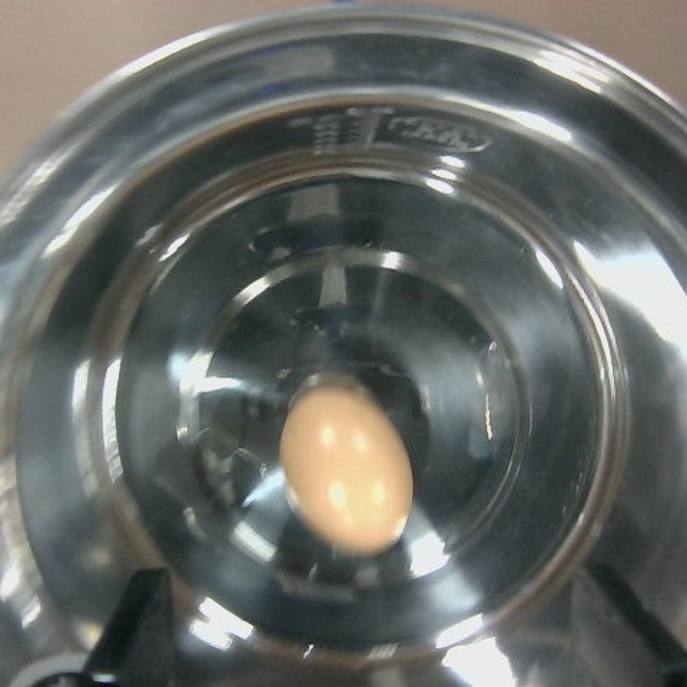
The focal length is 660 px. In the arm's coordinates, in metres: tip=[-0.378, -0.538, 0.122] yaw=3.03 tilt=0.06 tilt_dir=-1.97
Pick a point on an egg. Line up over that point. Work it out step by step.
Egg: at (345, 461)
Going straight down, the gripper lands at: (350, 499)
Error right in the picture ~ -0.001 m
Error up in the picture ~ 0.013 m
Picture right, in the arm's axes = (cos(yaw), sin(yaw)) = (cos(3.03), sin(3.03)) = (-0.994, 0.111)
Picture up, in the arm's axes = (-sin(yaw), cos(yaw)) = (-0.111, -0.994)
Move = error right * picture right + error up * picture up = -0.001 * (-0.994, 0.111) + 0.013 * (-0.111, -0.994) = (0.000, -0.013) m
Goal = tip + move = (-0.378, -0.538) + (0.000, -0.013) = (-0.378, -0.551) m
Distance to move = sqrt(0.000**2 + (-0.013)**2) = 0.013 m
Lined up already (within 0.02 m)? 0.013 < 0.02, so yes
